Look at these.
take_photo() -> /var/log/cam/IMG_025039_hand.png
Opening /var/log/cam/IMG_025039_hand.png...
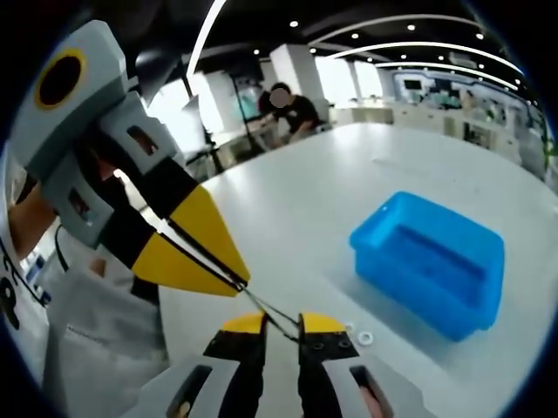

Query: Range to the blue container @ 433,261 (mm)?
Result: About 167 mm from the camera.
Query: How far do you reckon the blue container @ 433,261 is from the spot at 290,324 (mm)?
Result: Straight line: 185 mm.
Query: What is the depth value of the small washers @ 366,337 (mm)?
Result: It's 134 mm away.
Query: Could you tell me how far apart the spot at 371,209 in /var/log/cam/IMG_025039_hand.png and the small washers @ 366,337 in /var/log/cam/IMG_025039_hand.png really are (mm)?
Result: approx 207 mm
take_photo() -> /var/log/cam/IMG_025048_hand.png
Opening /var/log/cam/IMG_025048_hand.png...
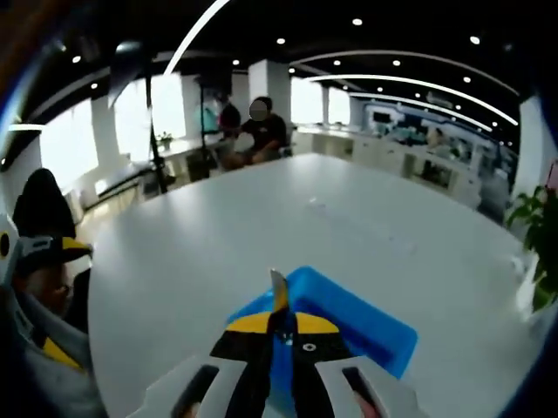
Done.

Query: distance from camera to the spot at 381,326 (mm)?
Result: Its depth is about 158 mm.
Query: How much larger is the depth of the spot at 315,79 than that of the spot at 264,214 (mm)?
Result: Approximately 3242 mm.
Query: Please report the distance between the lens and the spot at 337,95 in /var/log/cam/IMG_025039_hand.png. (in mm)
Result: 3784 mm.
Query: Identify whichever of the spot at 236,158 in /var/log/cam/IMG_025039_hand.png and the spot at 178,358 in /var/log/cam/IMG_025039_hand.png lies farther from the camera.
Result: The more distant is the spot at 236,158 in /var/log/cam/IMG_025039_hand.png.
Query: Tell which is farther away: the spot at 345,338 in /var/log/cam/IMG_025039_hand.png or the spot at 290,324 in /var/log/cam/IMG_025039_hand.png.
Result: The spot at 290,324 in /var/log/cam/IMG_025039_hand.png is further.
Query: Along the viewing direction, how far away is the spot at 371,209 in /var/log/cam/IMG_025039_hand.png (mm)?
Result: Depth: 280 mm.
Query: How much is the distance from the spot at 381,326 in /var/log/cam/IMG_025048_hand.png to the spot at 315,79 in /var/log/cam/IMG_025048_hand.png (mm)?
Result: Somewhere around 5272 mm.
